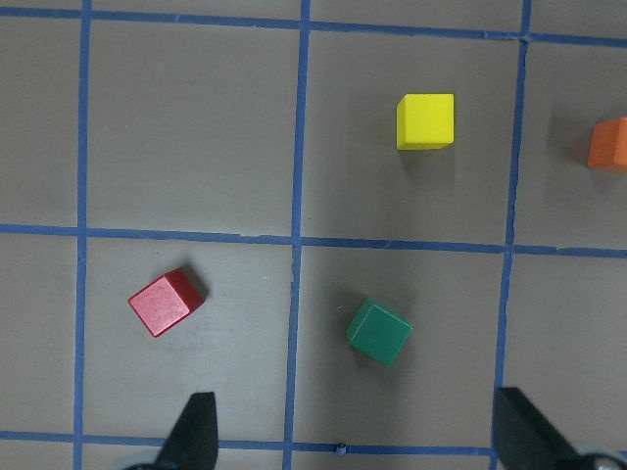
Do the fingers need to come up or go down in the wrist cam's view to aim at the yellow cube located at (423, 115)? -> up
Please estimate the fingertips' distance from the red block located at (168, 299). -> approx. 343 mm
Looking at this frame, how far are the fingertips from the green cube located at (377, 332)? -> approx. 313 mm
From the fingertips, how far forward (along the gripper axis) is the yellow cube located at (423, 115)? -> approx. 315 mm
What's the sideways correction so the jaws line up with the yellow cube located at (423, 115)? -> right by 93 mm
